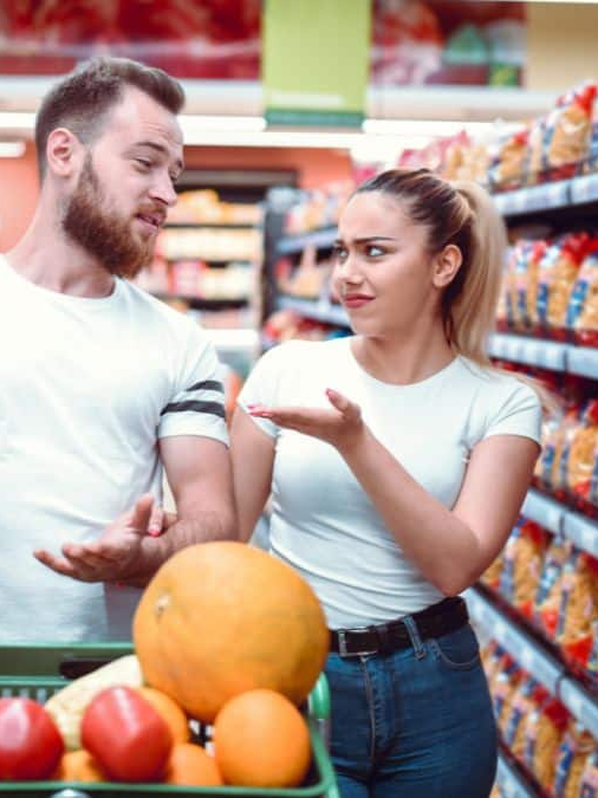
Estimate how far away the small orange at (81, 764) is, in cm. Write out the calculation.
Edge pixels: (59, 777), (104, 777)
Real size ≈ 3.9 cm
Size in the image = 104 - 59 = 45 px
Focal length ≈ 1250 px
Depth = focal length · real size / size in the image = 1250 · 3.9 / 45 = 108.3 cm
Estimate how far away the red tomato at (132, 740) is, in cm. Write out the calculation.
Edge pixels: (127, 686), (127, 783)
Real size ≈ 8.0 cm
Size in the image = 783 - 686 = 97 px
Depth = focal length · real size / size in the image = 1250 · 8.0 / 97 = 103.1 cm
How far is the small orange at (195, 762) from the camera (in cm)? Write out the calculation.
Edge pixels: (167, 777), (222, 777)
Real size ≈ 4.8 cm
Size in the image = 222 - 167 = 55 px
Depth = focal length · real size / size in the image = 1250 · 4.8 / 55 = 109.1 cm
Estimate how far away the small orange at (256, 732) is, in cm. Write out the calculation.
Edge pixels: (212, 739), (310, 740)
Real size ≈ 8.4 cm
Size in the image = √((310 - 212)² + (740 - 739)²) = 98 px
Depth = focal length · real size / size in the image = 1250 · 8.4 / 98 = 107.1 cm
